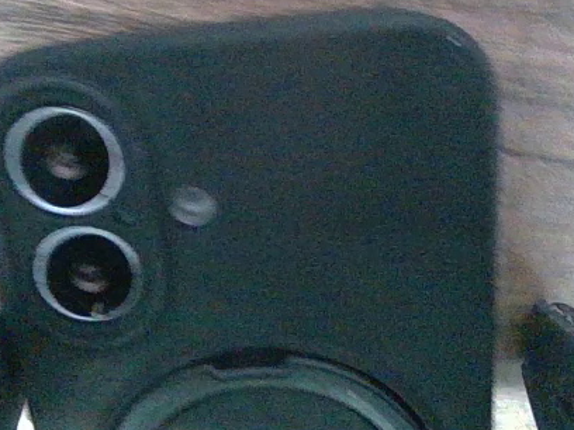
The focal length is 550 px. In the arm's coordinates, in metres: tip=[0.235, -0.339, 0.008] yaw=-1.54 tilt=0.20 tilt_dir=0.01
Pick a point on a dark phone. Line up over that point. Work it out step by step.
Dark phone: pixel (239, 211)
Where the gripper would land: (275, 338)
Offset right in the image ~ -0.004 m
Offset up in the image ~ 0.028 m
Image right, in the arm's axes = (cos(yaw), sin(yaw)) = (cos(-1.54), sin(-1.54)) = (0.031, -1.000)
Image up, in the arm's axes = (-sin(yaw), cos(yaw)) = (1.000, 0.031)
Move = offset right * image right + offset up * image up = -0.004 * (0.031, -1.000) + 0.028 * (1.000, 0.031) = (0.028, 0.005) m
Target = tip + move = (0.235, -0.339) + (0.028, 0.005) = (0.263, -0.334) m
Distance to move = sqrt(0.028**2 + 0.005**2) = 0.028 m
Lined up already (within 0.02 m)? 0.028 >= 0.02, so no
